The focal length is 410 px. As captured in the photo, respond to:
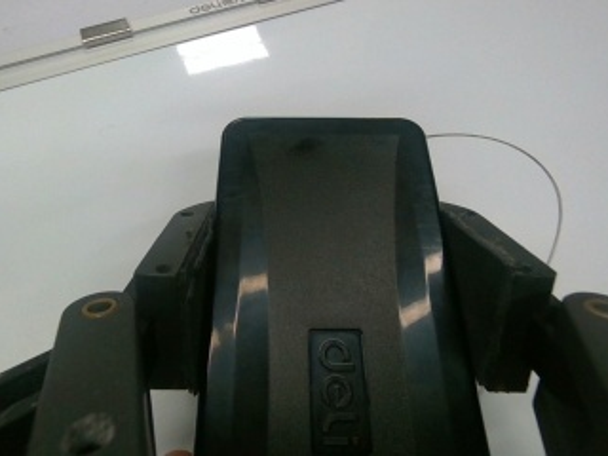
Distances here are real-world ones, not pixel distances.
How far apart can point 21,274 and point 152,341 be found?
0.07 metres

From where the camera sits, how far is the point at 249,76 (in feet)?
0.49

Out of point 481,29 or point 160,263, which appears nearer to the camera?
point 160,263

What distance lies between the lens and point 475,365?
75 millimetres

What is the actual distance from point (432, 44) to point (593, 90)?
2.43 inches

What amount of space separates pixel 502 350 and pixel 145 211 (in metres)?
0.10

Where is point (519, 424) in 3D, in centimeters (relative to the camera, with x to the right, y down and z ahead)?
(5.0, 4.6, 9.9)

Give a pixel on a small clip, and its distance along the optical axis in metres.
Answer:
(105, 33), 0.152 metres

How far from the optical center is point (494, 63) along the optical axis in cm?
16.2

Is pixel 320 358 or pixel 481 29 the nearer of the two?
pixel 320 358

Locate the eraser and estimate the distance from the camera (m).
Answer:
(318,285), 0.076 m

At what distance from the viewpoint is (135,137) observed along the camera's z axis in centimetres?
13.5

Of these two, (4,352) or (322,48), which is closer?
(4,352)

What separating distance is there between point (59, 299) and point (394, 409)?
0.09m

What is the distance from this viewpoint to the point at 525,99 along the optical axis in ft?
0.51

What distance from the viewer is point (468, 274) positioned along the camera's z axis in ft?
0.26

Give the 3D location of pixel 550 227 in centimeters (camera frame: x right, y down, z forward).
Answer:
(7.4, 0.0, 12.8)

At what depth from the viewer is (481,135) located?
0.14 m

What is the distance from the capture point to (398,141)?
9.4 cm
